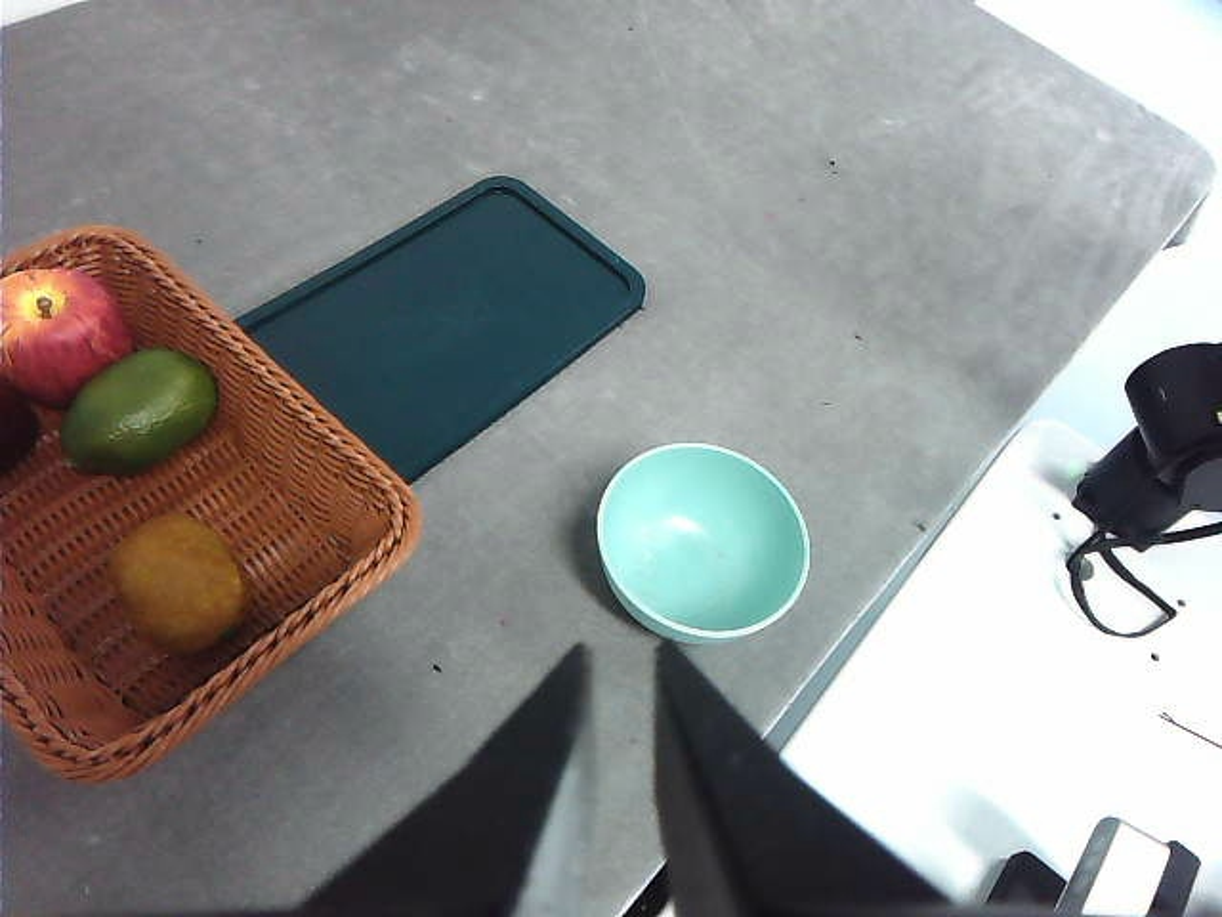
the basket/the desk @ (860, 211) farther from lens: the desk
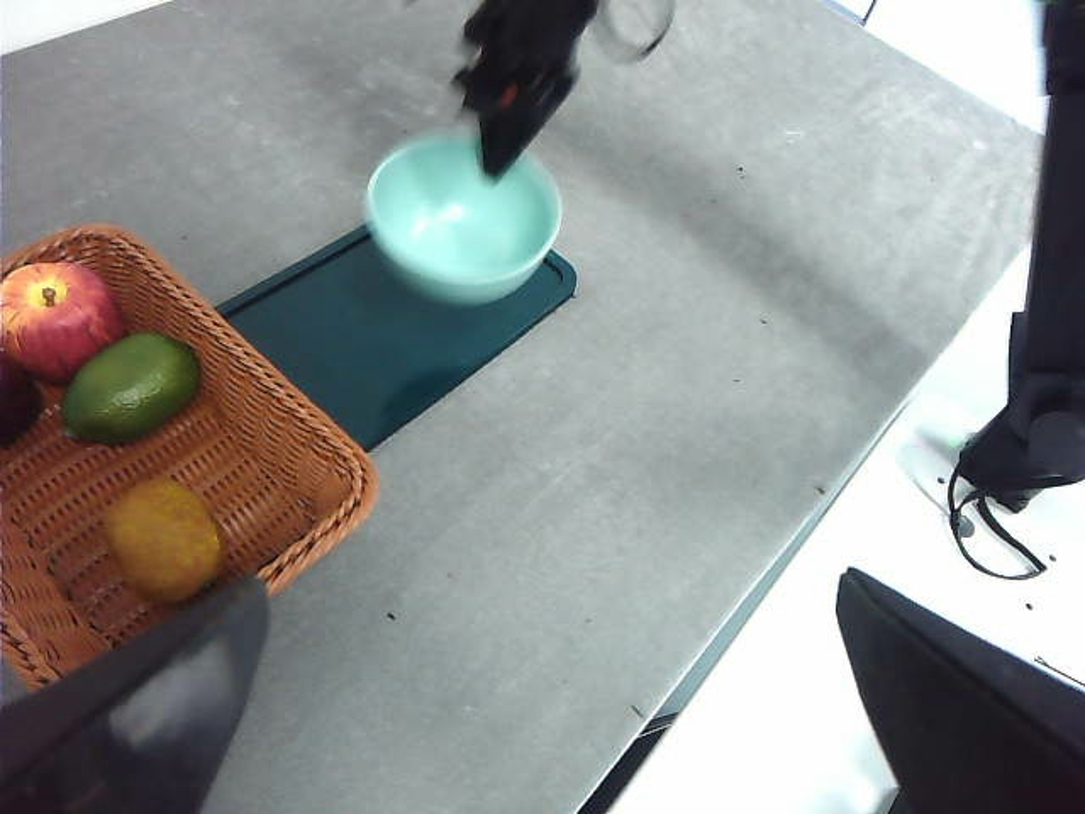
the bowl/the green fruit farther from lens: the bowl
